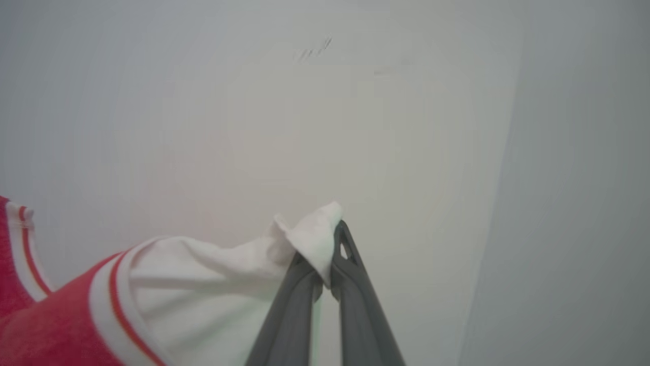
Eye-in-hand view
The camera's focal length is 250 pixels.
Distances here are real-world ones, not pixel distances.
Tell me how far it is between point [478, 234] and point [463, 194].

6.3 centimeters.

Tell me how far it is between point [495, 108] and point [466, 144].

6.6 centimeters.

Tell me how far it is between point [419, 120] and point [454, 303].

27.6 centimeters.

